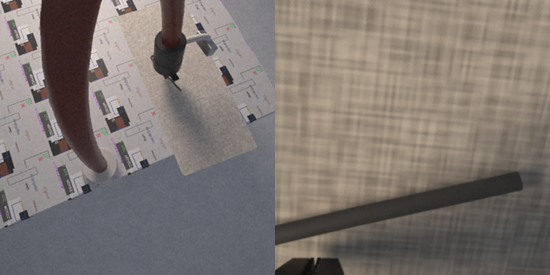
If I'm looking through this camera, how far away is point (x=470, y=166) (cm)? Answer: 12.2cm
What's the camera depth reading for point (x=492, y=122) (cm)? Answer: 11.8cm
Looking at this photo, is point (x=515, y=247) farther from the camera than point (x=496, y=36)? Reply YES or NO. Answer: YES
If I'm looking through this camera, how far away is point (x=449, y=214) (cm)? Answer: 12.7cm
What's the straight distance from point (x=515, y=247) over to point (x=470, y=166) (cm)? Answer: 3.0cm
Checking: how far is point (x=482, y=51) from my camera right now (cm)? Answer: 11.1cm
